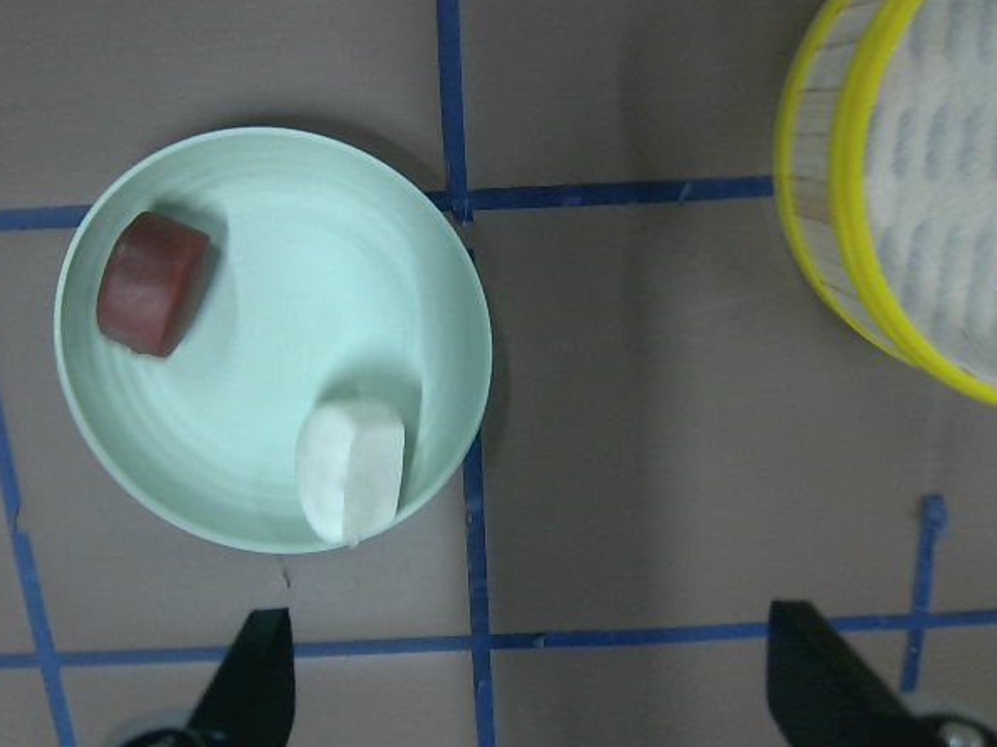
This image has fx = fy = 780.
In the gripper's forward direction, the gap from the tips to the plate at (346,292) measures 22 centimetres.
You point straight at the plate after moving 7 centimetres left and 6 centimetres up.
